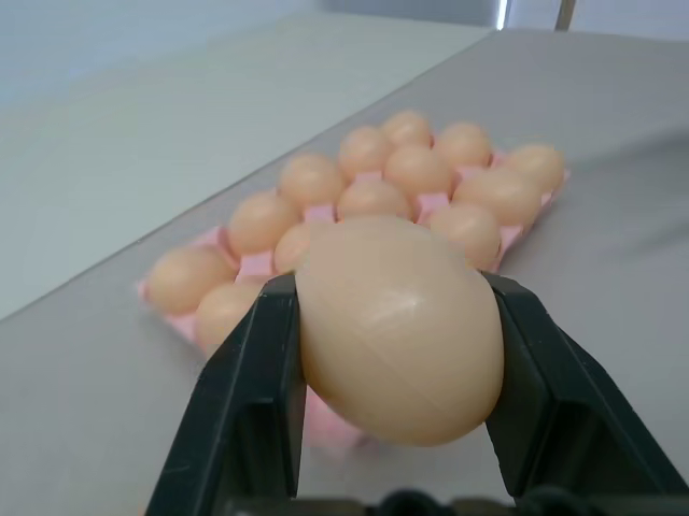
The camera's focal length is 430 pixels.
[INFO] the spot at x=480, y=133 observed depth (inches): 10.9
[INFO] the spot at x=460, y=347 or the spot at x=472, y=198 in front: spot at x=460, y=347
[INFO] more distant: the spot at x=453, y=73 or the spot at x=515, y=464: spot at x=453, y=73
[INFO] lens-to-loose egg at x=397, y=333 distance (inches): 2.7
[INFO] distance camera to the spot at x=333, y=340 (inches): 2.9
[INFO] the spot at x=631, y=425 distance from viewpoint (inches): 2.4
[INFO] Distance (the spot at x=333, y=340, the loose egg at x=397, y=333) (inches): 0.4
